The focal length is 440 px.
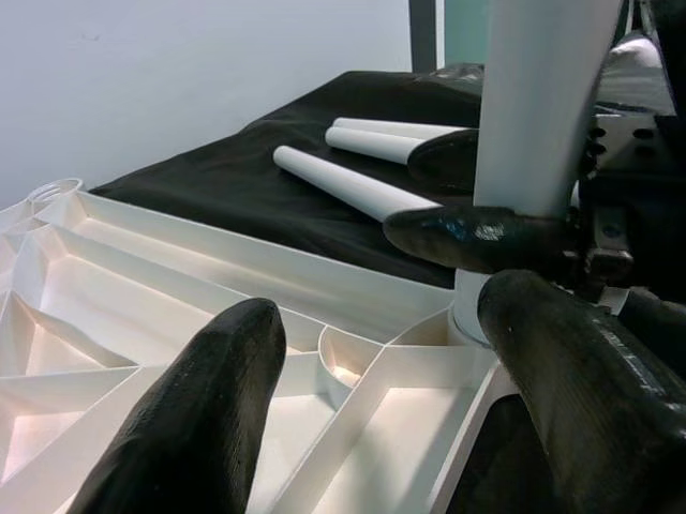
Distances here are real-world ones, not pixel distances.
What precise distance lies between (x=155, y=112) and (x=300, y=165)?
0.870 ft

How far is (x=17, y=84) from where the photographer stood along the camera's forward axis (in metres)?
0.49

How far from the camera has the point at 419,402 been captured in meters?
0.22

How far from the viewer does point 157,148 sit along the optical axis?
24.05 inches

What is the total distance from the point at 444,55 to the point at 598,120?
0.82 meters

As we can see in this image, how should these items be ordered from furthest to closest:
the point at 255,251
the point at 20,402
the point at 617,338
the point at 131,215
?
the point at 131,215, the point at 255,251, the point at 20,402, the point at 617,338

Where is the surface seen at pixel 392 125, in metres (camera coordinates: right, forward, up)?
(0.052, 0.514, 0.152)

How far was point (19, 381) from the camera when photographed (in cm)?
24.8

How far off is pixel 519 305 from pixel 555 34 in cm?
9.5

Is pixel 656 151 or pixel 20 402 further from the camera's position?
pixel 20 402

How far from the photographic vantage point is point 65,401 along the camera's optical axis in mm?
245

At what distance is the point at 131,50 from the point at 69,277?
1.104 ft

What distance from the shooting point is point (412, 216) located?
0.602 feet

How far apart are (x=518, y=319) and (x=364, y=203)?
0.990 ft

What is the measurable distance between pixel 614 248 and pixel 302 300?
20.1cm

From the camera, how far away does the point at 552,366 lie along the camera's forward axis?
7.3 cm

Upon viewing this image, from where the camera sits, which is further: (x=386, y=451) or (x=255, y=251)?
(x=255, y=251)

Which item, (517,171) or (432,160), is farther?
(432,160)

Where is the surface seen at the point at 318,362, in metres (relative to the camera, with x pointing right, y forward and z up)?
(-0.016, 0.234, -0.058)

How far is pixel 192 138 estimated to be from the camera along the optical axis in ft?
2.09

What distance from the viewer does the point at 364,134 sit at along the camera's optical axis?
1.695 ft

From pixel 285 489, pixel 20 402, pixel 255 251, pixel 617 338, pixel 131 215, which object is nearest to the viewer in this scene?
pixel 617 338

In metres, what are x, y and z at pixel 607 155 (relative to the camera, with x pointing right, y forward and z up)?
(0.091, 0.152, 0.035)
